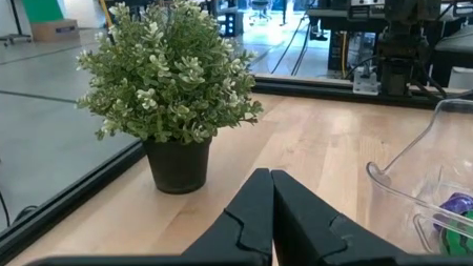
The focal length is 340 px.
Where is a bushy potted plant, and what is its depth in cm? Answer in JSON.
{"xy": [172, 81], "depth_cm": 31.5}
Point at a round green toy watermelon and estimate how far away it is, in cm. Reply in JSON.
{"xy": [457, 245], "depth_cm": 22.3}
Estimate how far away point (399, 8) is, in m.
0.489
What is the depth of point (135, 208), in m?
0.394
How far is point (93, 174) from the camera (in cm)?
43.0
